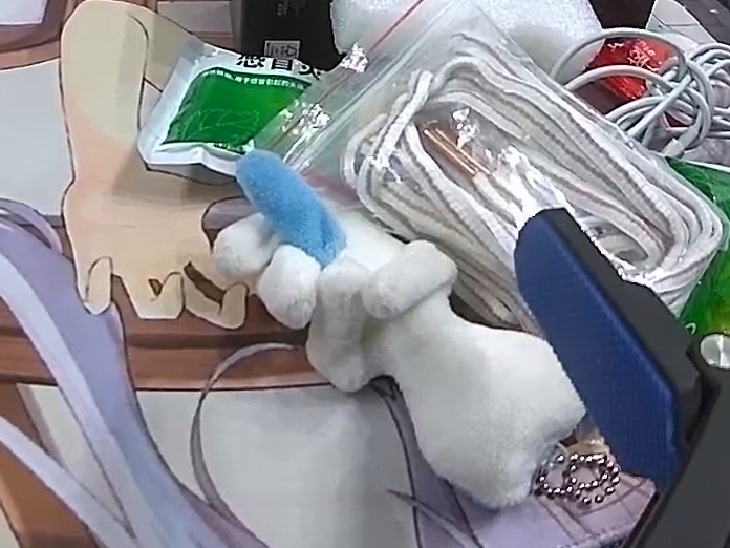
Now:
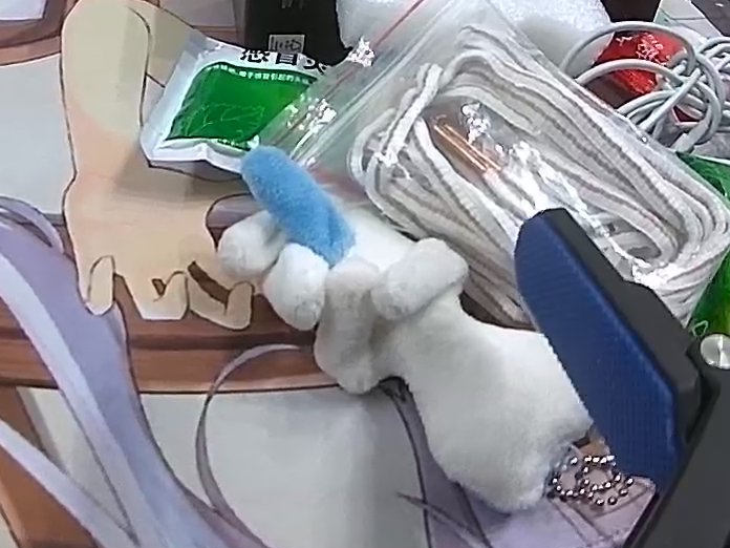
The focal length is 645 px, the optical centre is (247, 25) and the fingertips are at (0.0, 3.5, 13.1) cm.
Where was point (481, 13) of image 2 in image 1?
[473, 20]
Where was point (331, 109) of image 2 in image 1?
[325, 114]
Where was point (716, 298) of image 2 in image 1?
[705, 301]
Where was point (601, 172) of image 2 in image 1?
[589, 177]
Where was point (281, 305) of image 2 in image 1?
[274, 306]
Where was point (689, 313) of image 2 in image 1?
[678, 315]
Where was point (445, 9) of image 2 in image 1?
[437, 17]
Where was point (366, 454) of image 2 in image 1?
[357, 450]
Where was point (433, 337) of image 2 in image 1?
[422, 337]
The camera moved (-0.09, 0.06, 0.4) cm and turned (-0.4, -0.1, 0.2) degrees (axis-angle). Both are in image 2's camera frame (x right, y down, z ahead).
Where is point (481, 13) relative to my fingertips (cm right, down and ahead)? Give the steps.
In image 1: (473, 20)
Lens distortion: small
With the camera's turn undone = (473, 20) rotated by (0.4, 0.1, -0.2) degrees = (474, 15)
Shift in x = 474 - 481 = -7 px, too small to triangulate
Estimated depth ≈ 17.7 cm
Right of the camera ≈ 6.7 cm
Down from the camera ≈ -0.4 cm
From the fingertips = (right, down, depth) - fingertips = (6.7, -0.4, 17.7) - (0.0, 3.5, 13.1) = (6.7, -3.9, 4.6) cm
Between the fingers? no
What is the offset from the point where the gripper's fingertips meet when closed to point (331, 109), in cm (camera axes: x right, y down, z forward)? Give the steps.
In image 1: (325, 114)
Lens distortion: small
With the camera's turn undone = (325, 114) rotated by (0.4, 0.1, -0.2) degrees = (326, 109)
Shift in x = 326 - 331 = -5 px, too small to triangulate
Estimated depth ≈ 15.7 cm
Right of the camera = (x - centre x) * depth / focal length = (331 - 247) * 15.7 / 645 = 2.0 cm
Down from the camera = (y - centre y) * depth / focal length = (109 - 25) * 15.7 / 645 = 2.0 cm
From the fingertips = (right, down, depth) - fingertips = (2.0, 2.0, 15.7) - (0.0, 3.5, 13.1) = (2.0, -1.5, 2.6) cm
Between the fingers? no
